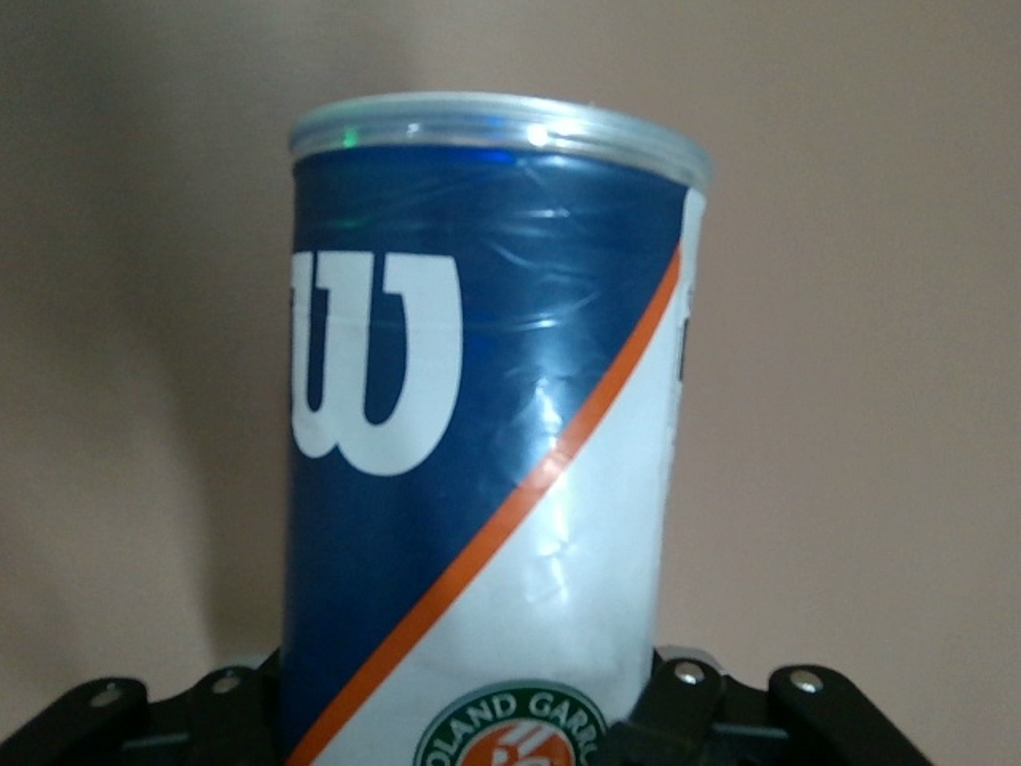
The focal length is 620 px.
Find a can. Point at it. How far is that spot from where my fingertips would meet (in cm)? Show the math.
Where the fingertips would meet: pixel (473, 610), depth ≈ 16.4 cm
Can: pixel (495, 275), depth ≈ 9.1 cm
Ahead = object depth - fingertip depth = 9.1 - 16.4 = -7.3 cm
Right of the fingertips ≈ 0.8 cm
Down from the fingertips ≈ -7.6 cm
Total distance = √(ahead² + right² + down²) = √((-7.3)² + 0.8² + (-7.6)²) = 10.6 cm
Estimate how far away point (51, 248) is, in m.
0.202
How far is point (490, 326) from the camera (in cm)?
9.2
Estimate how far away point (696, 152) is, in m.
0.214
